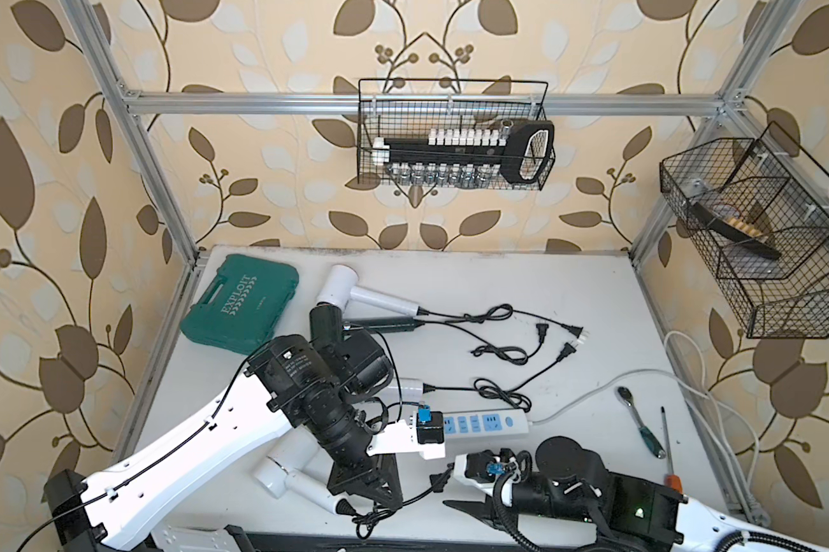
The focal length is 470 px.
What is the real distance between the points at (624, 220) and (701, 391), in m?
0.443
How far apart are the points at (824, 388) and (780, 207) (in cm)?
29.6
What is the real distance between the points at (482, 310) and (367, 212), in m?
0.373
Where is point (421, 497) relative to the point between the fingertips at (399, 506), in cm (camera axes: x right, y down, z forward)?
2.8, -0.8, 0.7
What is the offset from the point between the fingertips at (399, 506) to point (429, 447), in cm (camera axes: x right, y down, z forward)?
3.3, -9.1, -5.3
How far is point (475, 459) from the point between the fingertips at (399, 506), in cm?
11.3
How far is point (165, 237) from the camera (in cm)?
116.2
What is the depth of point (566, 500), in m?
0.560
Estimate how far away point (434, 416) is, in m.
0.544
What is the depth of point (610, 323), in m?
1.082
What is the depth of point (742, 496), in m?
0.832
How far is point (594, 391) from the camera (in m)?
0.973
